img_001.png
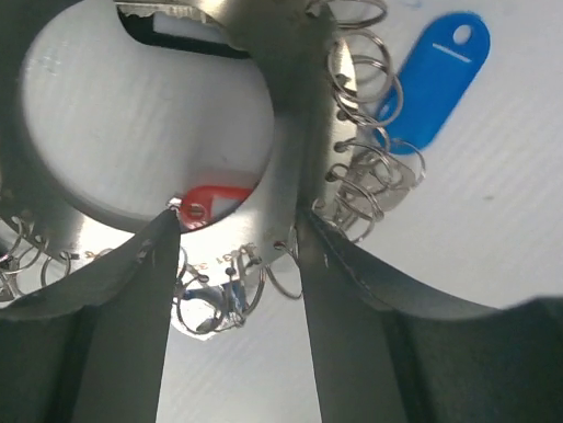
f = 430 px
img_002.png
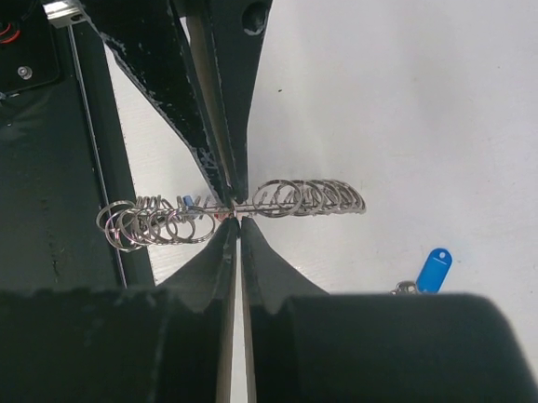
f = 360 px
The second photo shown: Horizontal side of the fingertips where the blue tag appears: right
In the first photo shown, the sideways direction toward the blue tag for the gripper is right.
